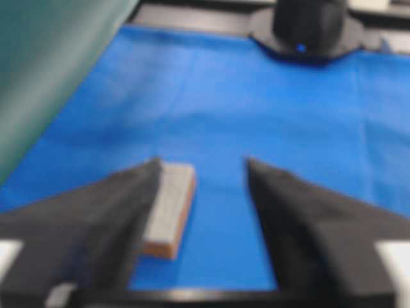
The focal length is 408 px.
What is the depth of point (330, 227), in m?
0.09
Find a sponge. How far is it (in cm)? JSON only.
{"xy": [169, 208], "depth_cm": 43.4}
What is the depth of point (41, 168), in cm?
51.8
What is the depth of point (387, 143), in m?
0.55
